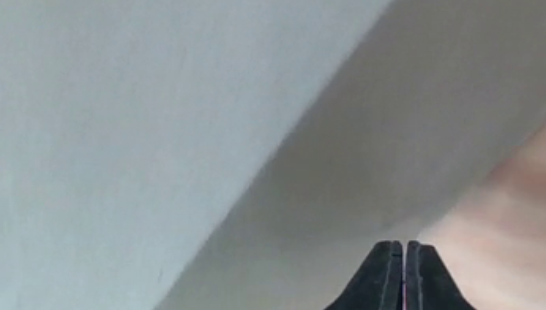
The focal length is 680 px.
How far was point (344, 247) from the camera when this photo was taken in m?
0.185

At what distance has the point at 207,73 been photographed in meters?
0.180

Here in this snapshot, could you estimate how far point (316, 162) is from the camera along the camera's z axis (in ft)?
0.578

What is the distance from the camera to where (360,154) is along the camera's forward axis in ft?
0.557

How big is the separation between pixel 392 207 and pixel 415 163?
0.049 ft

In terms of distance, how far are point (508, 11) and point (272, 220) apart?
8.7cm

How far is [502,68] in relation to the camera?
5.72 inches

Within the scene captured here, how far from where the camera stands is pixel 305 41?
6.41 inches

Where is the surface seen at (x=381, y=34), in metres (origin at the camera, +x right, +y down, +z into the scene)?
(0.025, -0.027, 0.153)

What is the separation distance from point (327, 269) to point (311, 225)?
0.015 meters

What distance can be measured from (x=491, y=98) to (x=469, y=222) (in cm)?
3.5

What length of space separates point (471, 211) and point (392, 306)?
63 millimetres

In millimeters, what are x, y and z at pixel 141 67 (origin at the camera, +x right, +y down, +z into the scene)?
(-33, -23, 188)

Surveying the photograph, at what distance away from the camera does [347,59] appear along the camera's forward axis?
159mm

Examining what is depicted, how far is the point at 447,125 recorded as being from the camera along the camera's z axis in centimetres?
15.6

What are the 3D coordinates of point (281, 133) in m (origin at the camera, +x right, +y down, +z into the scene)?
(0.003, -0.005, 0.177)

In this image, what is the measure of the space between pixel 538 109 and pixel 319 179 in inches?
2.34

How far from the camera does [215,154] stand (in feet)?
0.622
